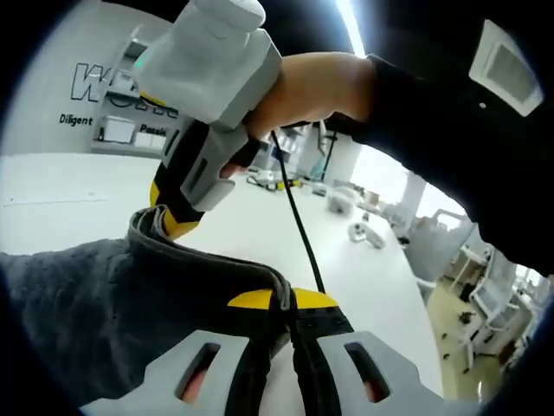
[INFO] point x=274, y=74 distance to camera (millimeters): 85
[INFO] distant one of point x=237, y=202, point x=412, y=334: point x=237, y=202
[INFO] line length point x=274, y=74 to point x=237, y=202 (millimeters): 452
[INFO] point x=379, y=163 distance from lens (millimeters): 4979
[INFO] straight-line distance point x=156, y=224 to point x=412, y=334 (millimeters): 314
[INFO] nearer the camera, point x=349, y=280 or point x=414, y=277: point x=349, y=280
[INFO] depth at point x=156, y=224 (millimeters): 117
